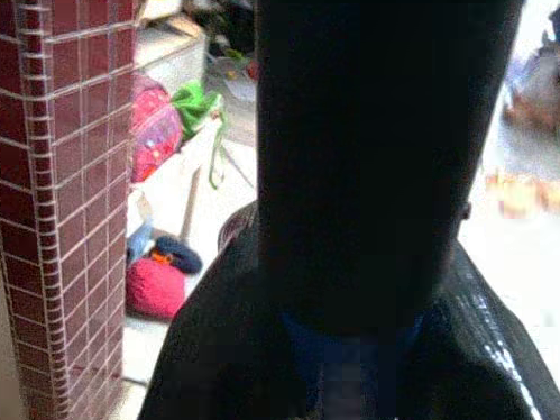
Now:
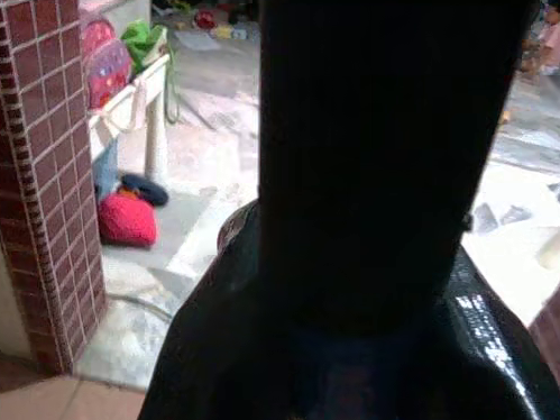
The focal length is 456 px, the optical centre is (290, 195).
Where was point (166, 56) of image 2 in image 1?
[218, 120]
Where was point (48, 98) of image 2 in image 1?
[87, 188]
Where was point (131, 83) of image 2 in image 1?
[179, 151]
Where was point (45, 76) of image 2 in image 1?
[87, 167]
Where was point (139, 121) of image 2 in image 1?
[182, 190]
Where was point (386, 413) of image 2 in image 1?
on the gripper
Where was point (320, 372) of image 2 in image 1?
on the gripper
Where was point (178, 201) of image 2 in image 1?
hidden
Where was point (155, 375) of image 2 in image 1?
on the gripper
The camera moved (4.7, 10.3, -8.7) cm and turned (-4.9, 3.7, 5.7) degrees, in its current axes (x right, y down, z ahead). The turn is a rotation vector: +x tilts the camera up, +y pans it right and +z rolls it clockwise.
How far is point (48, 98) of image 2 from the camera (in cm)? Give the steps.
Same point in image 1: (87, 188)
Lens distortion: small
Without the rotation = (87, 188) rotated by (4.9, -3.7, -5.7) degrees = (48, 171)
Parallax in y = 171 − 98 = 73 px
Pixels from centre = 171 − 195 = -24 px
Depth = (focal length × move down − pixels from centre × move ahead) / parallax = (456 × 10.3 − (-24) × (-8.7)) / 73 = (4696.8 − 208.8) / 73 = 4488 / 73 = 61.5 cm
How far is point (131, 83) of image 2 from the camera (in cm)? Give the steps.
Same point in image 1: (179, 151)
Lens distortion: small
Without the rotation = (179, 151) rotated by (4.9, -3.7, -5.7) degrees = (140, 123)
Parallax in y = 123 − 83 = 40 px
Pixels from centre = 123 − 195 = -72 px
Depth = (focal length × move down − pixels from centre × move ahead) / parallax = (456 × 10.3 − (-72) × (-8.7)) / 40 = (4696.8 − 626.4) / 40 = 4070.4 / 40 = 101.8 cm
